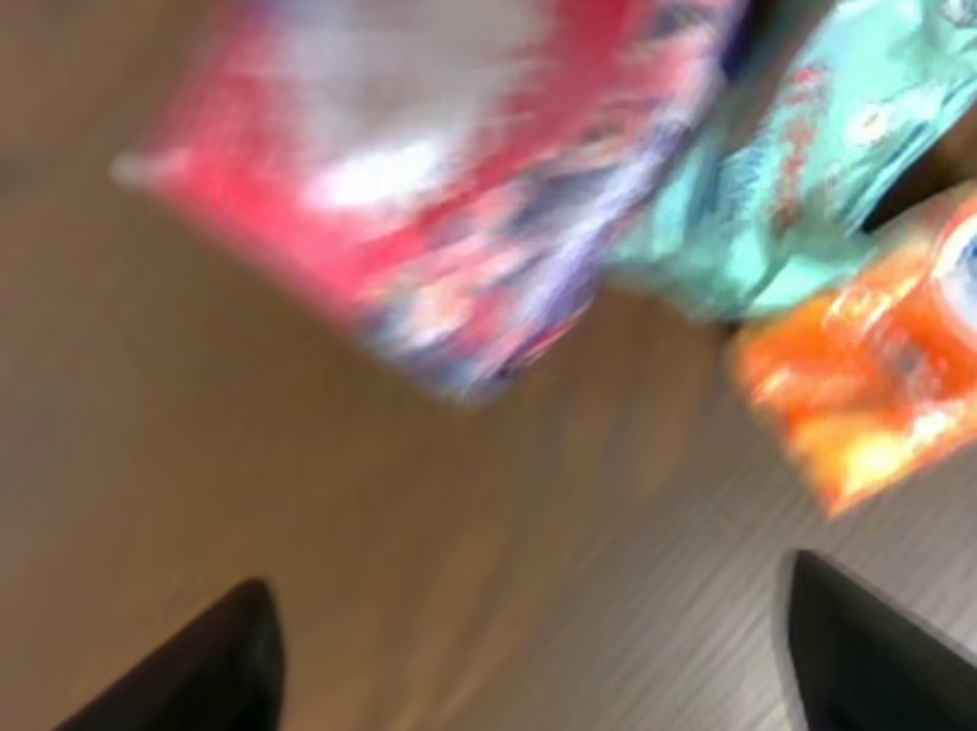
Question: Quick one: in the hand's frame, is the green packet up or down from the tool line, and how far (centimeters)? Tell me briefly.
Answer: That's 6.9 cm up, gripper frame.

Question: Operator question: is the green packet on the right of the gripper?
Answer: yes

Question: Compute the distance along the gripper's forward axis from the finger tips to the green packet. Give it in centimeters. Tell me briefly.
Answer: About 10.8 cm along the axis.

